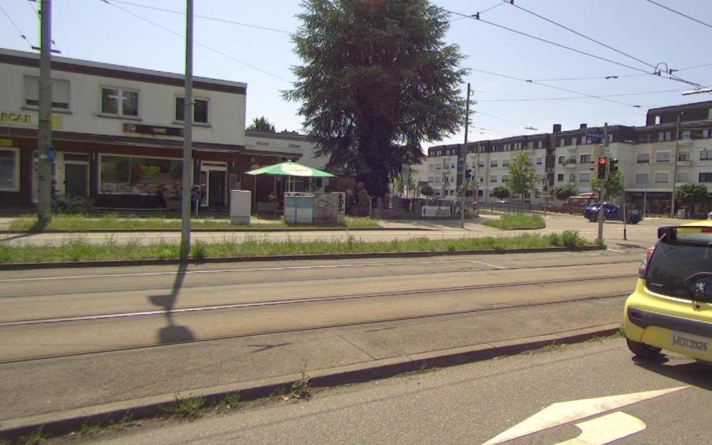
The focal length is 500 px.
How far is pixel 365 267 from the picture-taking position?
10136 millimetres

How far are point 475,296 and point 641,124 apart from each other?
74.7m

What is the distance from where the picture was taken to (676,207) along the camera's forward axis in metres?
57.4

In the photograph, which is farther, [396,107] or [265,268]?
[396,107]

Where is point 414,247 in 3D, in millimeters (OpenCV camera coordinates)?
(1511, 617, 12574)

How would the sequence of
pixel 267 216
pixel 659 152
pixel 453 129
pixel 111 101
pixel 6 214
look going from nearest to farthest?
pixel 6 214
pixel 267 216
pixel 111 101
pixel 453 129
pixel 659 152

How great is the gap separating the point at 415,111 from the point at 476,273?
28892mm

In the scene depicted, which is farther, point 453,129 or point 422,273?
point 453,129

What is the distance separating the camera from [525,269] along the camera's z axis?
33.3 ft

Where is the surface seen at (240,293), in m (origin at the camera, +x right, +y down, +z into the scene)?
(-1.62, 0.97, 7.30)

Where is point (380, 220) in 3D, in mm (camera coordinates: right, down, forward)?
(1317, -117, 25484)

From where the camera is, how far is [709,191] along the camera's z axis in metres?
58.6

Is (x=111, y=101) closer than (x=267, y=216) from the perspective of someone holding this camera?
No

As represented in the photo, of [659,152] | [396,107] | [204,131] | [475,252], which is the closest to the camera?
[475,252]

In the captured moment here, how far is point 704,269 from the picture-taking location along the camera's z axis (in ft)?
13.8

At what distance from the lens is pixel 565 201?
66578 millimetres

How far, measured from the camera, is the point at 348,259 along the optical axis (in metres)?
11.3

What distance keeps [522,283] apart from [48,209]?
2119cm

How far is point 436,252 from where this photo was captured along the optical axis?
12807mm

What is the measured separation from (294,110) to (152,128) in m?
15.0

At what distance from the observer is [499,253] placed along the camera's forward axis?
13.1 metres

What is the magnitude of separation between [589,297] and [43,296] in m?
7.73

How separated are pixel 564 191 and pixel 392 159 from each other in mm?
45082
